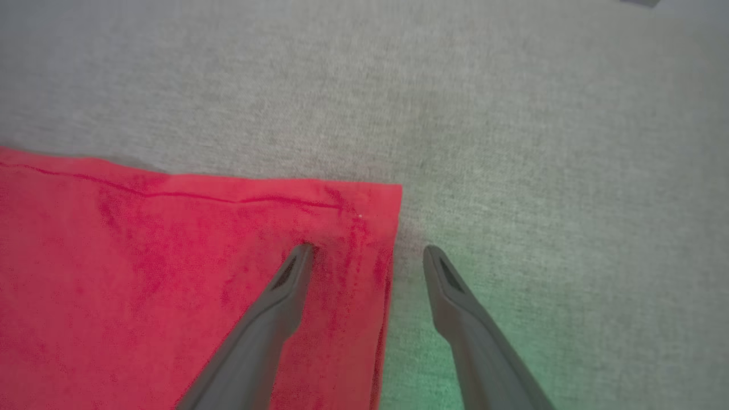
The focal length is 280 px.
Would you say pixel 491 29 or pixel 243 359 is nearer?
pixel 243 359

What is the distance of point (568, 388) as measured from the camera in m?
0.101

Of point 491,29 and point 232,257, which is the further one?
point 491,29

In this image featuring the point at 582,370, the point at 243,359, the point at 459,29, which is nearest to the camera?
the point at 243,359

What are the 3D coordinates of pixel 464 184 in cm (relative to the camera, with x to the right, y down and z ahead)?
(4.5, -0.9, 12.2)

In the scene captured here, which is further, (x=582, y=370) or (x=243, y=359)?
(x=582, y=370)

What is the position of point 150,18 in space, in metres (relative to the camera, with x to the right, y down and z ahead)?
(-0.122, -0.108, 0.155)

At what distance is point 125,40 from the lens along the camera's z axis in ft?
0.494

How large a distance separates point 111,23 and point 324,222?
182 mm

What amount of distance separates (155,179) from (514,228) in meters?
0.154

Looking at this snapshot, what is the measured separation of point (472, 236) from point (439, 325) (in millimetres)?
45

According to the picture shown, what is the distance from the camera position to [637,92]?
5.45 inches

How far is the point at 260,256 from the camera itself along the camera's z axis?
109mm

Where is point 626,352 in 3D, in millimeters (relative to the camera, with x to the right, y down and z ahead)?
(104, 58, 104)

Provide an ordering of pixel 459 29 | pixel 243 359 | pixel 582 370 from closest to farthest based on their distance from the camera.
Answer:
pixel 243 359 < pixel 582 370 < pixel 459 29

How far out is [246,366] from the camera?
0.197 ft

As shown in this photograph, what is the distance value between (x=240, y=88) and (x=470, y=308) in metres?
0.139

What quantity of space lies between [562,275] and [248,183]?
0.134m

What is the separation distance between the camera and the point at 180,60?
0.144 metres

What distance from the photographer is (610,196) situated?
0.397 feet

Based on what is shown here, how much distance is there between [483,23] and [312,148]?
4.72 inches

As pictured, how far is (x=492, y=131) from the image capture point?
0.130 m

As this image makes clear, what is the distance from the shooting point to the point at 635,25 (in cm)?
15.5
